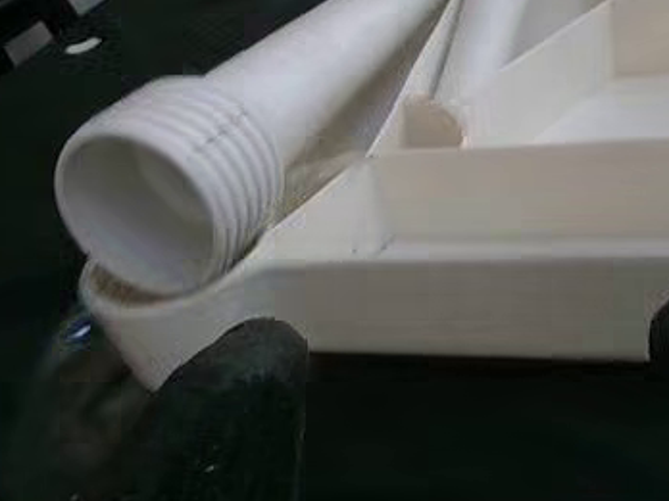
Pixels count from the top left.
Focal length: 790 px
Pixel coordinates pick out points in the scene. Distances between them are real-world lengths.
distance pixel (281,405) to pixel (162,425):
1.4 cm.
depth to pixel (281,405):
8.7 cm.
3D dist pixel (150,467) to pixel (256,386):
1.5 cm.
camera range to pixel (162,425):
7.7 cm.
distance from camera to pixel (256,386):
8.4 cm.
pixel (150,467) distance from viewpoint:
7.2 cm.
